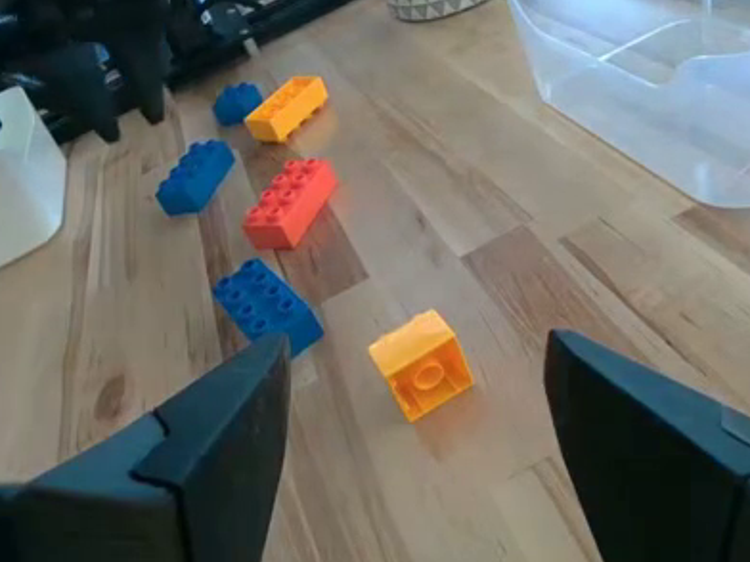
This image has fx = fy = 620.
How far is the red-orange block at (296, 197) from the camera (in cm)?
40.4
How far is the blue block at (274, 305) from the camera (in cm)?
30.1
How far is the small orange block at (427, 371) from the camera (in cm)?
26.0
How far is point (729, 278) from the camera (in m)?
0.26
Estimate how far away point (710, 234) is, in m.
0.28
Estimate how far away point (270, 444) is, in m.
0.09
